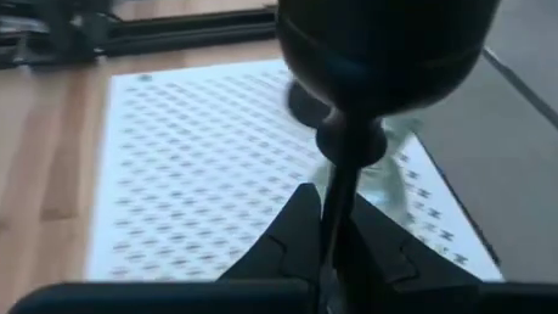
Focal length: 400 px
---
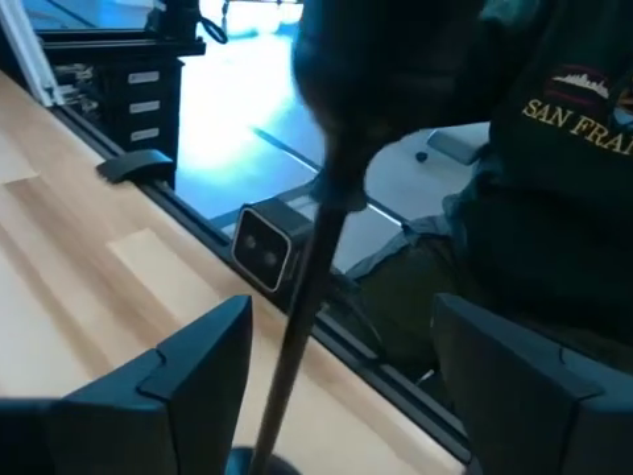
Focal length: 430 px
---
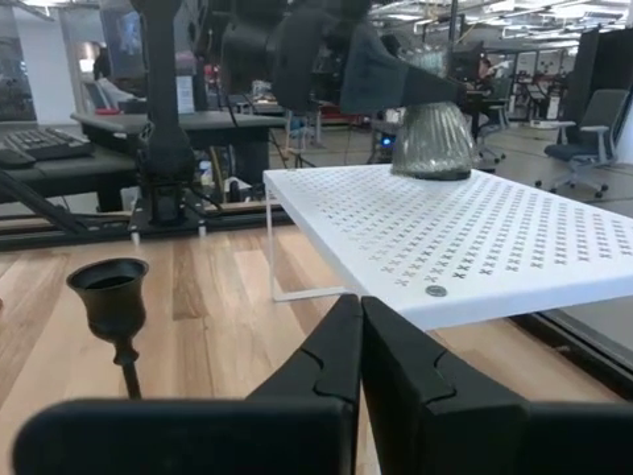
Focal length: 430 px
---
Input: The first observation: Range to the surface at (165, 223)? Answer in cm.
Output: Around 23.9 cm.
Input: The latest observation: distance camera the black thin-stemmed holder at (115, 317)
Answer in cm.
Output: The depth is 18.3 cm.
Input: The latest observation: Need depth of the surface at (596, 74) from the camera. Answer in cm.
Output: I'd estimate 394.2 cm.
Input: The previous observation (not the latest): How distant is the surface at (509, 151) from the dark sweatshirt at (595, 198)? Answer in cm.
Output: Just about 11.6 cm.
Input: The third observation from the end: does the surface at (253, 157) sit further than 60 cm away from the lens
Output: no
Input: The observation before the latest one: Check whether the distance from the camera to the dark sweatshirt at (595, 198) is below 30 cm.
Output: no
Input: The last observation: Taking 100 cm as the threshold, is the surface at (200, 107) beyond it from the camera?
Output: yes
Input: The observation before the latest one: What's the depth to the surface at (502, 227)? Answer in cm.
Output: It's roughly 57.1 cm from the lens.
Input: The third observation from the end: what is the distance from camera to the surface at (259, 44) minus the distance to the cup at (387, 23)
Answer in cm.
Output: Close to 56.5 cm.
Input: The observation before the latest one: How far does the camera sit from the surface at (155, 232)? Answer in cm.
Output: Around 31.1 cm.
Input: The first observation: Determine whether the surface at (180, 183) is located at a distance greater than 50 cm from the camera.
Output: no
